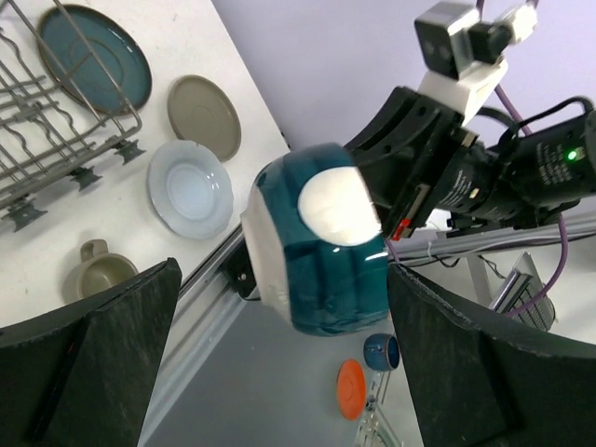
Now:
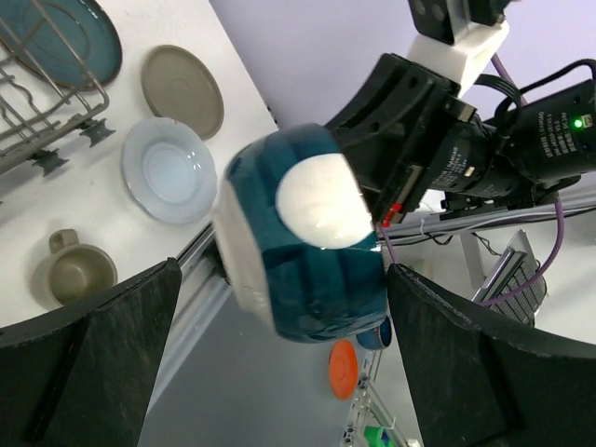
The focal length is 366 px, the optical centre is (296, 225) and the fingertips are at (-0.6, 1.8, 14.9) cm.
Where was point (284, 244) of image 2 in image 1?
[303, 240]
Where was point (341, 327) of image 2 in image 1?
[351, 322]
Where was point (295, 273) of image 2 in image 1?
[312, 266]
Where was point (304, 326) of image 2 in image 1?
[319, 319]
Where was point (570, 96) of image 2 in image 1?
[564, 130]
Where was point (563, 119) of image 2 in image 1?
[559, 151]
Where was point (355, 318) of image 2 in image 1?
[363, 314]
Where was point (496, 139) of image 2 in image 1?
[499, 165]
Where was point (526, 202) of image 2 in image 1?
[530, 223]
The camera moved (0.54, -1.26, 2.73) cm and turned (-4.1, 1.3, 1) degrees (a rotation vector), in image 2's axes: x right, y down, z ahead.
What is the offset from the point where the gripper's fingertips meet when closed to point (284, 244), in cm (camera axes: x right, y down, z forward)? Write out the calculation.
In image 1: (303, 240)
Lens distortion: small
With the camera's turn undone = (303, 240) rotated by (4.1, -1.3, -1) degrees = (295, 214)
Parallax in y = 214 - 244 = -30 px
Pixels from centre = 214 - 225 = -11 px
Depth = (focal length × move down - pixels from centre × move ahead) / parallax = (366 × (-1.26) - (-11) × 2.73) / (-30) = (-461.16 - (-30.03)) / (-30) = -431.13 / (-30) = 14.4 cm
Right of the camera = (x - centre x) × depth / focal length = (284 - 296) × 14.4 / 366 = -0.5 cm
Down from the camera = (y - centre y) × depth / focal length = (244 - 225) × 14.4 / 366 = 0.7 cm
Offset = (right, down, depth) - fingertips = (-0.5, 0.7, 14.4) - (-0.6, 1.8, 14.9) = (0.1, -1.1, -0.5) cm
Between the fingers? maybe
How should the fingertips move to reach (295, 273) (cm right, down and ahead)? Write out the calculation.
In image 1: (312, 266)
Lens distortion: small
With the camera's turn undone = (312, 266) rotated by (4.1, -1.3, -1) degrees = (304, 239)
Parallax in y = 239 - 273 = -34 px
Pixels from centre = 239 - 225 = 14 px
Depth = (focal length × move down - pixels from centre × move ahead) / parallax = (366 × (-1.26) - 14 × 2.73) / (-34) = (-461.16 - 38.22) / (-34) = -499.38 / (-34) = 14.7 cm
Right of the camera = (x - centre x) × depth / focal length = (295 - 296) × 14.7 / 366 = 0.0 cm
Down from the camera = (y - centre y) × depth / focal length = (273 - 225) × 14.7 / 366 = 1.9 cm
Offset = (right, down, depth) - fingertips = (0.0, 1.9, 14.7) - (-0.6, 1.8, 14.9) = (0.6, 0.1, -0.2) cm
Between the fingers? yes
